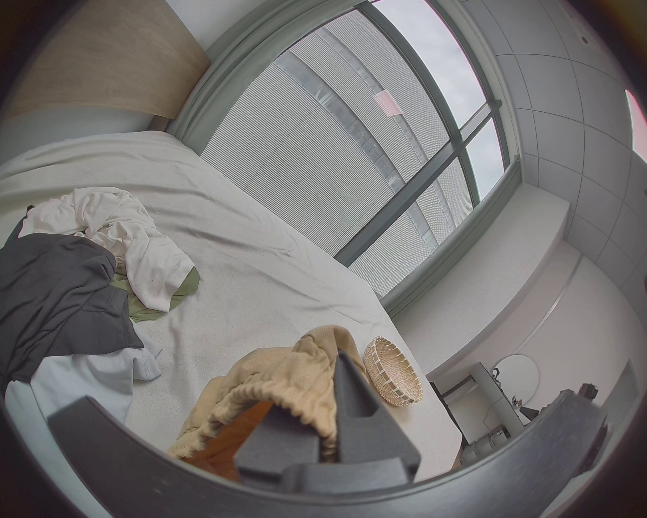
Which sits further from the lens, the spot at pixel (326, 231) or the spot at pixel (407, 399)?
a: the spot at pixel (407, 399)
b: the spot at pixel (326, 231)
b
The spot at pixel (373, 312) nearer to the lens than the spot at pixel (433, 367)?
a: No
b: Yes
b
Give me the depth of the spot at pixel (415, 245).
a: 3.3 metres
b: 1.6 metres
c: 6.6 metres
b
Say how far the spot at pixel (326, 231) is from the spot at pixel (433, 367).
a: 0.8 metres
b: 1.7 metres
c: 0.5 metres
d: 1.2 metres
b
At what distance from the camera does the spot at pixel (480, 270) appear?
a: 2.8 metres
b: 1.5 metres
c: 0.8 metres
b
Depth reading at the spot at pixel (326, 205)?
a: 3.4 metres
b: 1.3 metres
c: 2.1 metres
b
